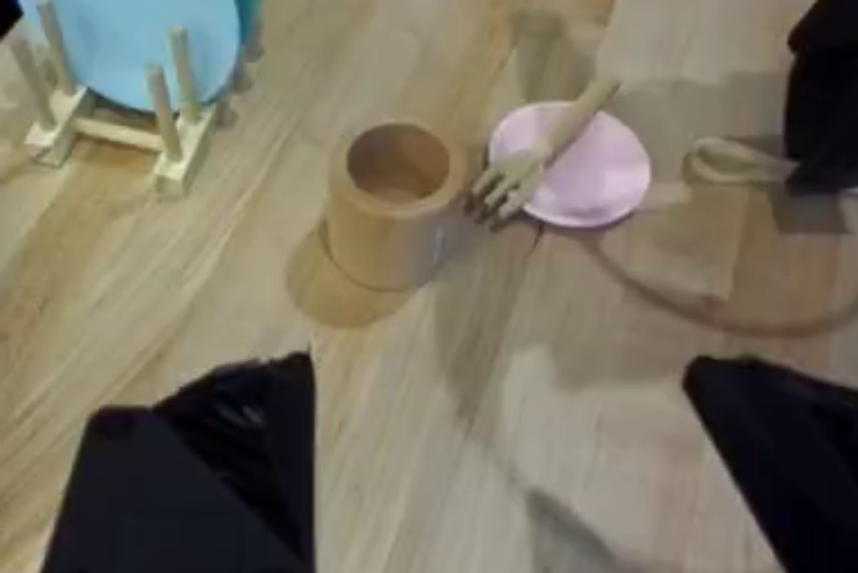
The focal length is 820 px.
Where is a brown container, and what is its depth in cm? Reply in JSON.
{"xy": [396, 174], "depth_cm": 37.8}
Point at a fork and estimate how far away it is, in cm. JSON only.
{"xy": [506, 185], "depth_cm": 39.0}
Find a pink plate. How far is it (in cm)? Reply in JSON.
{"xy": [589, 194], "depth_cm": 40.2}
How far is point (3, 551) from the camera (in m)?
0.320
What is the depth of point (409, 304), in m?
0.377
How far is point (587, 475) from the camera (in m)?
0.336
